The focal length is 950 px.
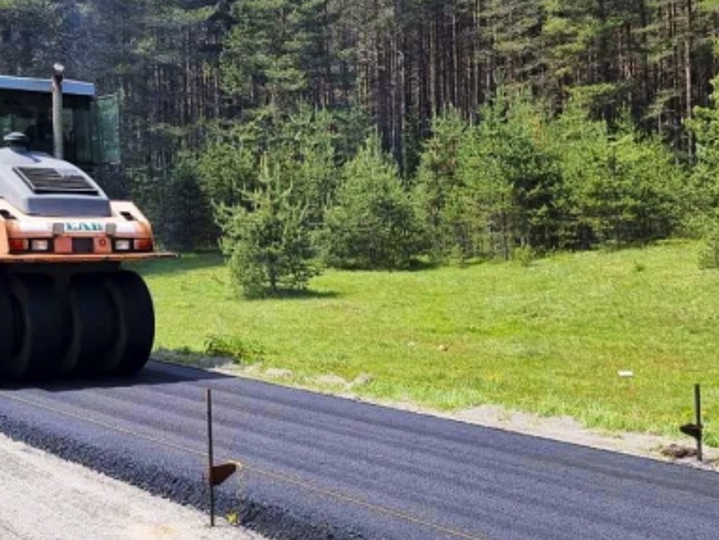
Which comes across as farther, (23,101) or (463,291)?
(463,291)

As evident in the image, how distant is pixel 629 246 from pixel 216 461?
2342cm

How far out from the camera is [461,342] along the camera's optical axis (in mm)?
14786

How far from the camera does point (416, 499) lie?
17.5ft

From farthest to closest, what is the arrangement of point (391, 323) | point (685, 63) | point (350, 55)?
point (350, 55) → point (685, 63) → point (391, 323)

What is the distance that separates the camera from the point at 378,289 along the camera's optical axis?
2177cm

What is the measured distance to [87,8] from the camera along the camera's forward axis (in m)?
26.9

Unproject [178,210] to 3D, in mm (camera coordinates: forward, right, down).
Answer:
(33267, -6401, -2100)

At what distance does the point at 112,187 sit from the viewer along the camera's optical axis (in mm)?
10508

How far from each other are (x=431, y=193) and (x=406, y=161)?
14.1 m

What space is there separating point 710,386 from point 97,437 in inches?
308

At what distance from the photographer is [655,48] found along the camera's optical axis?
37391mm

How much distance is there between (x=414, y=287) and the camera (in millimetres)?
22056

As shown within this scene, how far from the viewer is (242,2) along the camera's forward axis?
132 ft

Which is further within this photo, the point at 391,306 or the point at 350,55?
the point at 350,55

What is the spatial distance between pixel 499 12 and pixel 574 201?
1518 centimetres

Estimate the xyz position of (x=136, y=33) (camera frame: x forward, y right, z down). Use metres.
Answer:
(29.36, -7.03, -7.56)

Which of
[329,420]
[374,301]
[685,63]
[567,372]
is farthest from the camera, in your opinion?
[685,63]

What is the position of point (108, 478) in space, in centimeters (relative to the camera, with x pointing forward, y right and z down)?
(575, -154, 129)

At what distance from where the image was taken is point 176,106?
45.1 metres

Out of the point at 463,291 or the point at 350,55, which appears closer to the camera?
the point at 463,291

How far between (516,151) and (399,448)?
21.3 m

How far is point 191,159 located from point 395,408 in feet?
86.8
